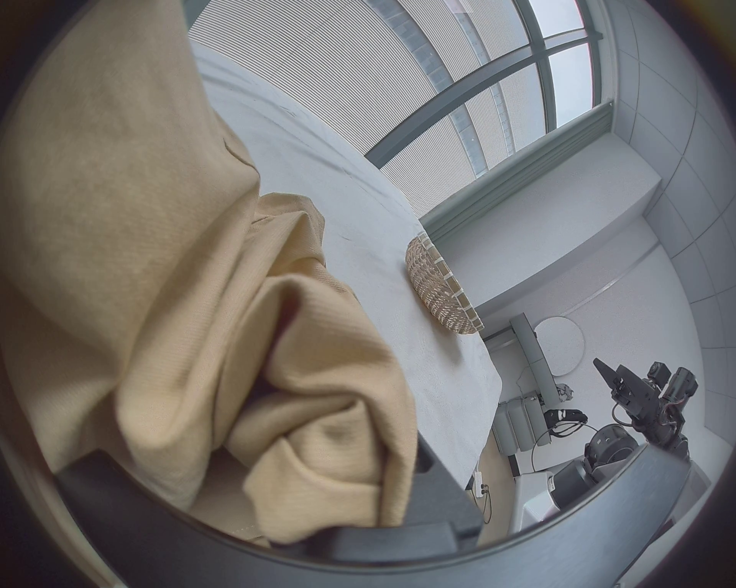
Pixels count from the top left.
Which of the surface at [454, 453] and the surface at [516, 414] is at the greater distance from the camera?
The surface at [516, 414]
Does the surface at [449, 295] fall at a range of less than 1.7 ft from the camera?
Yes
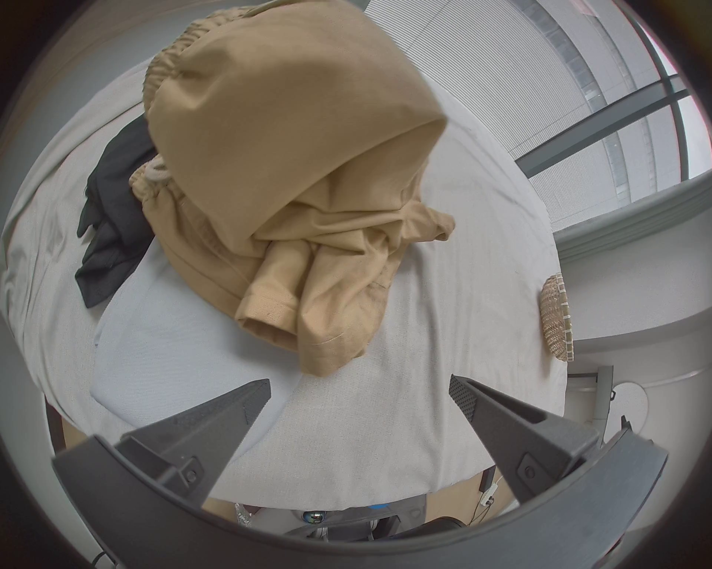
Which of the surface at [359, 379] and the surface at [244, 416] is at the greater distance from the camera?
The surface at [359, 379]
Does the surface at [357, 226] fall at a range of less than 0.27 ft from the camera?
No
